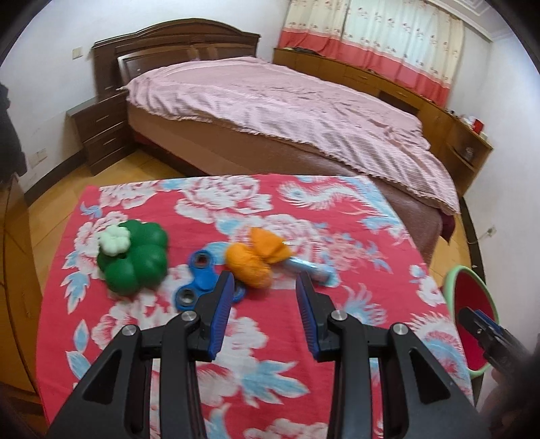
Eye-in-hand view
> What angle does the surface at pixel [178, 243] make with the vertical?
About 90 degrees.
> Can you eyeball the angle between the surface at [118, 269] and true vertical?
About 74 degrees.
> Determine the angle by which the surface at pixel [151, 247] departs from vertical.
About 73 degrees.
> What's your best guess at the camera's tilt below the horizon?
About 46 degrees.
